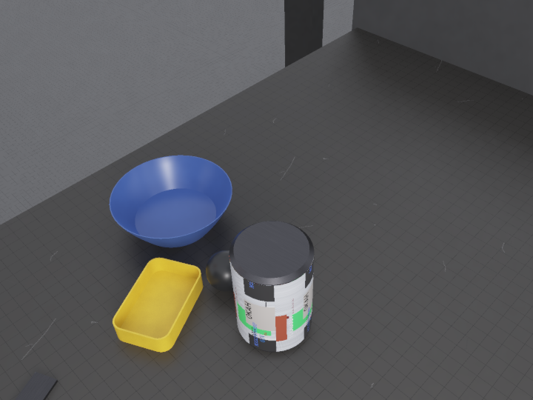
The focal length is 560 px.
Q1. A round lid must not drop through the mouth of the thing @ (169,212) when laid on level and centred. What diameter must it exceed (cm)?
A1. About 14 centimeters

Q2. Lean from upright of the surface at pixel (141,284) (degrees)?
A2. About 2°

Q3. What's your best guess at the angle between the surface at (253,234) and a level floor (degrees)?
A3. About 0°

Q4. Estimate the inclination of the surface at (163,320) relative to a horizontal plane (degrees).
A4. About 0°

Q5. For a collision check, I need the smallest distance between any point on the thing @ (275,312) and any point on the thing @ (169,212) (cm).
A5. About 8 centimeters

